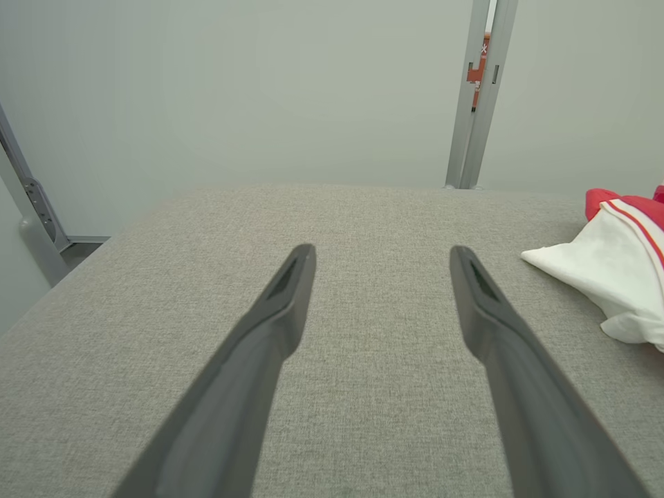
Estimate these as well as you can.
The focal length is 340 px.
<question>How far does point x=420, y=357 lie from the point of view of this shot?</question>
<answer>Roughly 8.7 in</answer>
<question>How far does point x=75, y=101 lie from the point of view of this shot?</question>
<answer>Roughly 28.7 in</answer>
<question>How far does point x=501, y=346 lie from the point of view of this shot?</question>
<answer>Roughly 2.7 in</answer>
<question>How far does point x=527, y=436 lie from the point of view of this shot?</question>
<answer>Roughly 2.2 in</answer>
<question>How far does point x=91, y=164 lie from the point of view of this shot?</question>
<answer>Roughly 31.7 in</answer>
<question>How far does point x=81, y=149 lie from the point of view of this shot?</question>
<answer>Roughly 30.9 in</answer>
